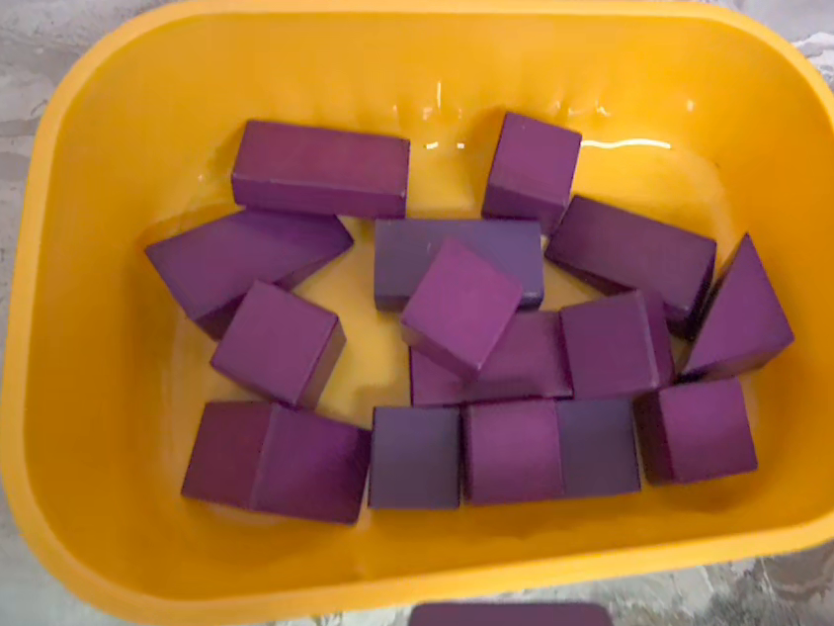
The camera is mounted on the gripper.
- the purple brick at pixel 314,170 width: 1.2 inches
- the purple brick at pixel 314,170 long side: 2.3 inches
